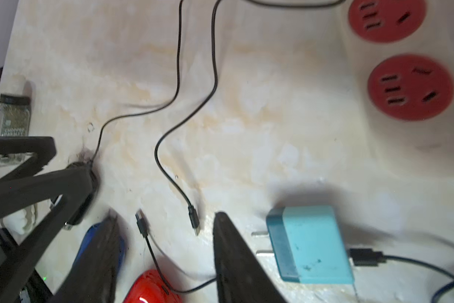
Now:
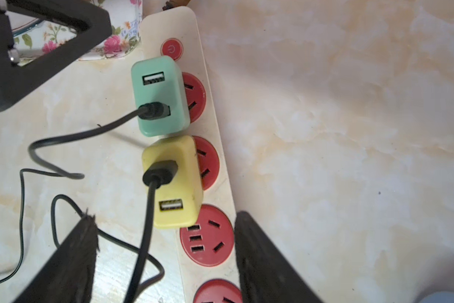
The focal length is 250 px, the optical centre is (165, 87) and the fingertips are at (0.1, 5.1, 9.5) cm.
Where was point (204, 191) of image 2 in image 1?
out of view
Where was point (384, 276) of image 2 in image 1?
out of view
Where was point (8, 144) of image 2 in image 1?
[163, 6]
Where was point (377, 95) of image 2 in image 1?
out of view
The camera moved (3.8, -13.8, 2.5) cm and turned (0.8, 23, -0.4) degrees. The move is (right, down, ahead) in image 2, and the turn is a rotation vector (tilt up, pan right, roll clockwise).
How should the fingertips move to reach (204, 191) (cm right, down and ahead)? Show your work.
Match in image 1: out of view, so can't triangulate
Depth ~ 17.9 cm
Right of the camera ~ 2.9 cm
Down from the camera ~ 7.0 cm
Offset = (right, down, depth) - fingertips = (2.9, 7.0, 17.9) - (0.1, 5.1, 9.5) = (2.8, 1.9, 8.4) cm
Between the fingers? no
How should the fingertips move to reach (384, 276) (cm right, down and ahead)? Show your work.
Match in image 1: out of view, so can't triangulate
Depth ~ 17.8 cm
Right of the camera ~ 15.7 cm
Down from the camera ~ 12.6 cm
Offset = (right, down, depth) - fingertips = (15.7, 12.6, 17.8) - (0.1, 5.1, 9.5) = (15.6, 7.5, 8.3) cm
Between the fingers? no
